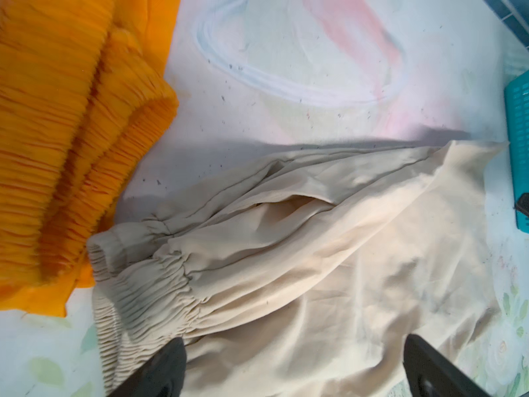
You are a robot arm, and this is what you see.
[request] Along the line the hand is pointing, how far ahead of the fingertips does the orange cloth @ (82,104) lie in cm? Just the number.
[reply] 7.9
[request] Which way and how far, horizontally and vertically, to line the fingers up with the orange cloth in cm? Just the number. Use signs: + is left and down.
[reply] [+11.8, -8.4]
